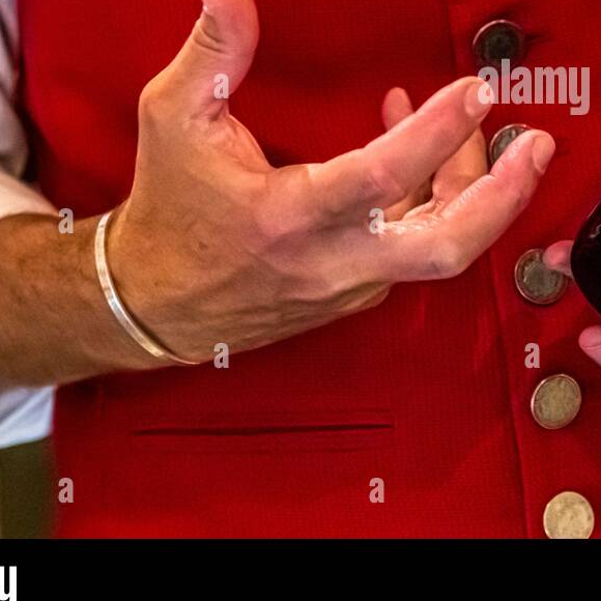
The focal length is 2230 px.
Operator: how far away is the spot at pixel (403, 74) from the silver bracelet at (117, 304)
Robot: 14.7 cm
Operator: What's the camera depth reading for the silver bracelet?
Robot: 87.1 cm
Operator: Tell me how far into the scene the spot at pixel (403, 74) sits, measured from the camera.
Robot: 90.8 cm
